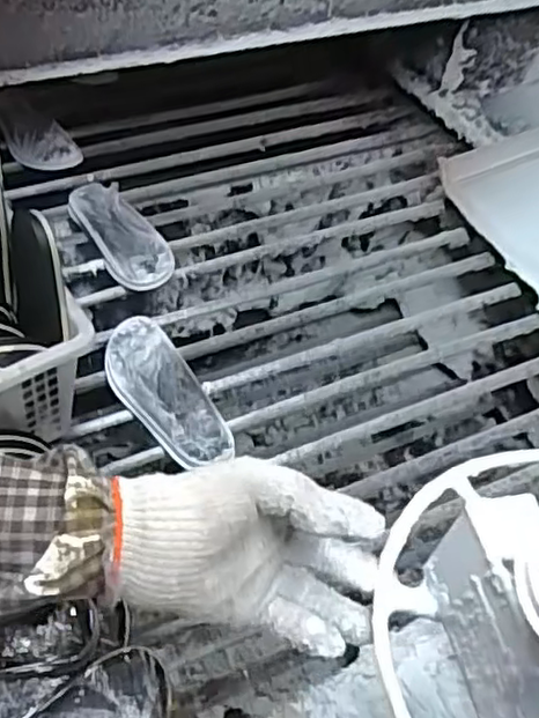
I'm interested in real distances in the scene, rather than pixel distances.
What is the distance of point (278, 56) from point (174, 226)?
17.39 inches

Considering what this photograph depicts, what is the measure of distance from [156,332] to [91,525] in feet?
1.838

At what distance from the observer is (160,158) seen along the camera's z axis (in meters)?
1.243

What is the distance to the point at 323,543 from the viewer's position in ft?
1.539

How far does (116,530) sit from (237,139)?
1036 millimetres

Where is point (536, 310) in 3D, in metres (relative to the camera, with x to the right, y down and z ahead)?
(0.367, -0.065, 1.114)

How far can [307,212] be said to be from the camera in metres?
1.216

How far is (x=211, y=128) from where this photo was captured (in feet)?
4.360

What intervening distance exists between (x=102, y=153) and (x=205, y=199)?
0.626 ft

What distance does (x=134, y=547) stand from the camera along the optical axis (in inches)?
15.50

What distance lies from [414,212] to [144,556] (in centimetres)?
99.8

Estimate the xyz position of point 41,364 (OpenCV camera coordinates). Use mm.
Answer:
(-207, 6, 646)

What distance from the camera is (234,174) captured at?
1.256 meters

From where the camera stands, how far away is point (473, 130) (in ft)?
4.462

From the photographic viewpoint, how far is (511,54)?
4.690ft

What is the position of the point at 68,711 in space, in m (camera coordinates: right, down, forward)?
(-0.164, 0.286, 0.571)

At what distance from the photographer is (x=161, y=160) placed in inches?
49.08
